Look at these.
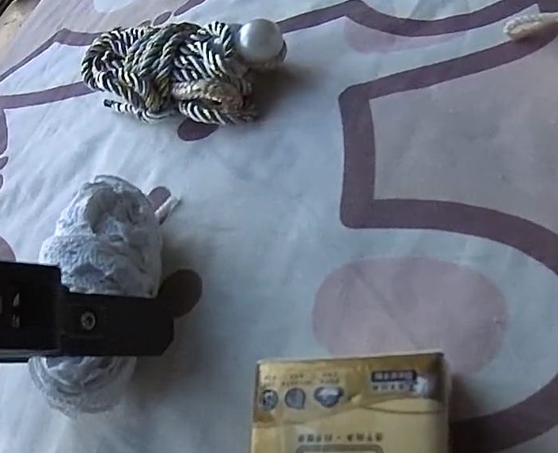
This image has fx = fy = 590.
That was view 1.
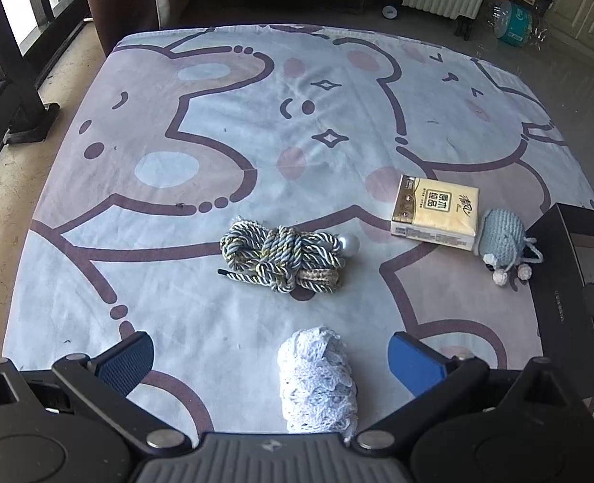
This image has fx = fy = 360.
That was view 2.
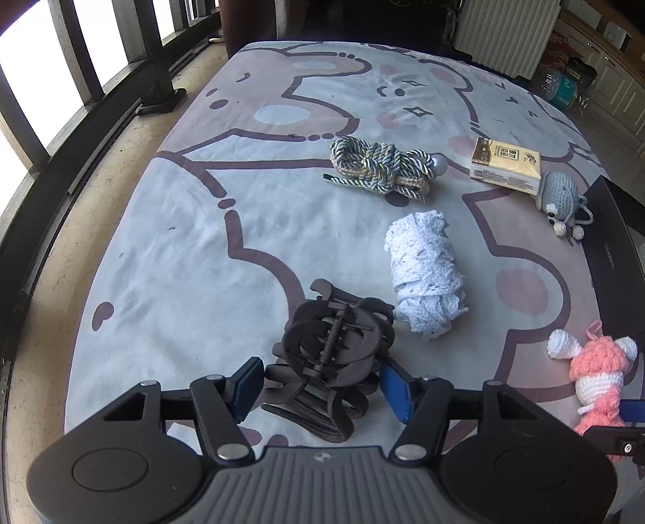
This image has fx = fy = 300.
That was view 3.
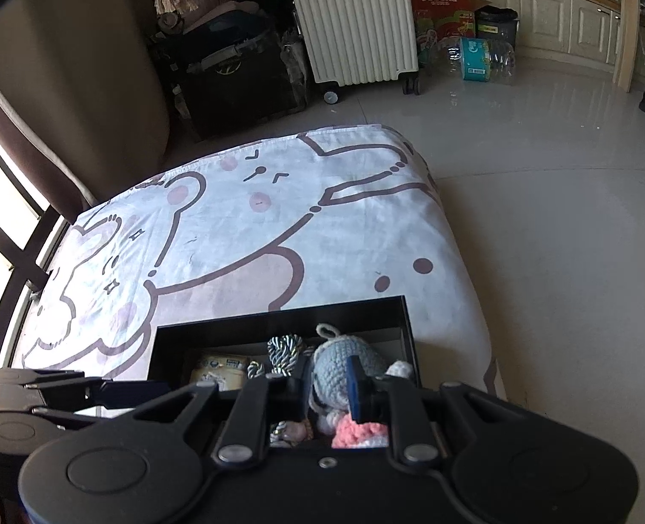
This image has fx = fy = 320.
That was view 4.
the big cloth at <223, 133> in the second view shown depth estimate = 13.4 in
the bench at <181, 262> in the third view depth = 8.2 in
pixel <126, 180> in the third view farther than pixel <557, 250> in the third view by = 3.7 in
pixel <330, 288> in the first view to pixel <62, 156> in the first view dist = 6.8 in
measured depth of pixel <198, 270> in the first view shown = 8.5 in
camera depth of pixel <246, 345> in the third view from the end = 9.5 in
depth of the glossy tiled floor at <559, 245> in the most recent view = 18.0 in
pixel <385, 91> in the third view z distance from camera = 12.8 in
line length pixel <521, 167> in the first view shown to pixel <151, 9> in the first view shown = 9.5 in
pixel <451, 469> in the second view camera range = 1.9 in
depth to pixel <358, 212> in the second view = 12.1 in
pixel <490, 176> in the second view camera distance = 14.1 in
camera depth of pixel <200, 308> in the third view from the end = 9.9 in
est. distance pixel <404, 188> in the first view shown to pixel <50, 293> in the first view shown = 4.9 in
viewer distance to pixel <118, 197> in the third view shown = 12.2 in
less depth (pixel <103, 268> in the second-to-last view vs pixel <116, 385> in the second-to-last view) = Pixel <116, 385> in the second-to-last view
